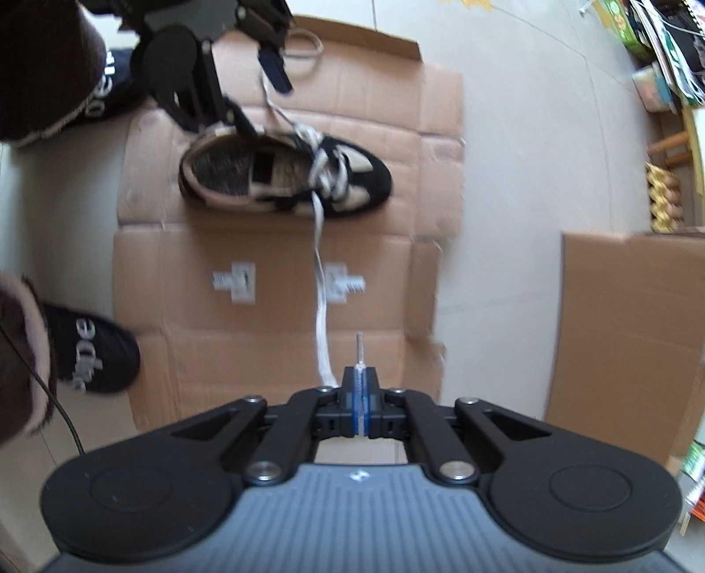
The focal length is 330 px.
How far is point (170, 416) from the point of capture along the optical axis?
36.7 cm

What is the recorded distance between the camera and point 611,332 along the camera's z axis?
44.4 cm

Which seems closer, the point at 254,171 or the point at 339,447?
the point at 254,171

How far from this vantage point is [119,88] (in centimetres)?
25.0

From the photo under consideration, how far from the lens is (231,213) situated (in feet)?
1.18

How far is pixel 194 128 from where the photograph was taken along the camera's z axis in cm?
18.7

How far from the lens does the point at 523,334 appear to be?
0.55m

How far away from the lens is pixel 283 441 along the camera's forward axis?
6.7 cm

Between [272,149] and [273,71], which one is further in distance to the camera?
[272,149]

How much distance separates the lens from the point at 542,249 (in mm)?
533

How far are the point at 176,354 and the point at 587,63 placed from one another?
107.8cm

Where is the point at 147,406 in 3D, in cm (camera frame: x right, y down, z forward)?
(-29.0, 15.0, 35.4)

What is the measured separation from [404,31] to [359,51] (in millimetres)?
101

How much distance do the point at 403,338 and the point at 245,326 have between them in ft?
0.71

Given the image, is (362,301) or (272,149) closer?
(272,149)

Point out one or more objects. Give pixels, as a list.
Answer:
- white shoelace (321, 317)

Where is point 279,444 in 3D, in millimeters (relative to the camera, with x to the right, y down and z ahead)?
(-19, 33, 66)

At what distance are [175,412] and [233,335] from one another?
0.470 ft
